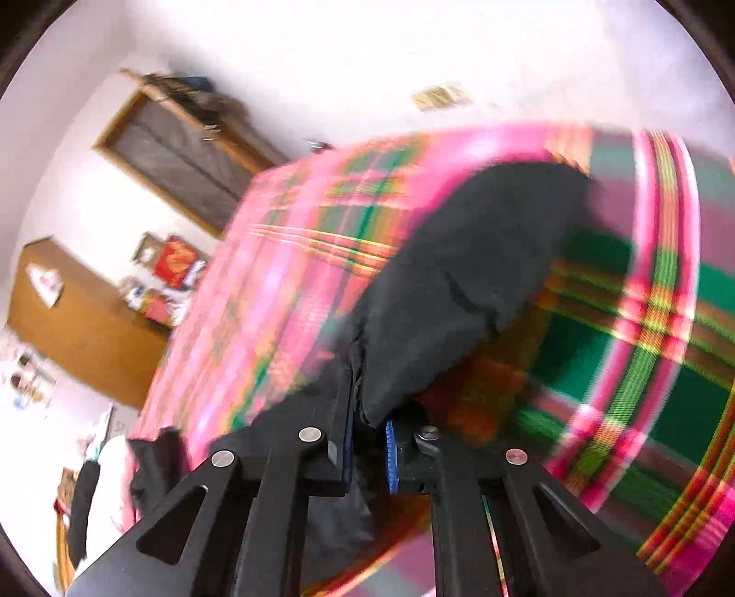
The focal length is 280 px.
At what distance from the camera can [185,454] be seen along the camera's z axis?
40.8cm

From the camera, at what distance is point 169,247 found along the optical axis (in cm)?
200.4

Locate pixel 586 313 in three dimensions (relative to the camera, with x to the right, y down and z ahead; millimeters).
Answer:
(99, 2, 98)

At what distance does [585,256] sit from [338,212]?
0.256 metres

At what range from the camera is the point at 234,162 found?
2.399 m

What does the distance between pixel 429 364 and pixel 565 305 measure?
7.4 centimetres

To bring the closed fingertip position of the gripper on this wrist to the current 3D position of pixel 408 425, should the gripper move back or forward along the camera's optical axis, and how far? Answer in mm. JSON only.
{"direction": "back", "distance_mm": 46}

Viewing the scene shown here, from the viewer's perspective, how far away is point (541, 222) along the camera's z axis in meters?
0.102

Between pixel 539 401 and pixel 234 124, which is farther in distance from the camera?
pixel 234 124

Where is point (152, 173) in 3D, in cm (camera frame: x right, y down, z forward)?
(-206.6, -131.2, 191.7)

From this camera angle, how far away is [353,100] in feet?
3.602

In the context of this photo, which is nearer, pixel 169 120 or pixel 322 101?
pixel 322 101

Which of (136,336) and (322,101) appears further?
(136,336)

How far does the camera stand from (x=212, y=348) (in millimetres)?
521

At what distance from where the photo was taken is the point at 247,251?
0.580 m

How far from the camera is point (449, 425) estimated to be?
130 millimetres

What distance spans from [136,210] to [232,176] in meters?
1.062

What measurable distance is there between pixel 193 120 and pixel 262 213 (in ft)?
5.113

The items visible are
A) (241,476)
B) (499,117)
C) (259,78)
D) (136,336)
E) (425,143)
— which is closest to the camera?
(241,476)

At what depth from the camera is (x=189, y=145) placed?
205.7 centimetres

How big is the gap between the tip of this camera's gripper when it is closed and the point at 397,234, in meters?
0.130

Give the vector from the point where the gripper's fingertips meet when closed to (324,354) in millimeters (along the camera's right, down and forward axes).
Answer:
(-38, 4, 118)

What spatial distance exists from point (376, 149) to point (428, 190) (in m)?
0.134

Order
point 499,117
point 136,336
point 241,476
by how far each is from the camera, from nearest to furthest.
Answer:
point 241,476
point 499,117
point 136,336

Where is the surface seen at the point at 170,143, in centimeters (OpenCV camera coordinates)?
(-193.0, -163.3, 193.1)

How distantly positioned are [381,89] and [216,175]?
2.164 metres

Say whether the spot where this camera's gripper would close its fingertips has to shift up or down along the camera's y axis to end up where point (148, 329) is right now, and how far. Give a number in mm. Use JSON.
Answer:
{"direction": "down", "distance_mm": 138}
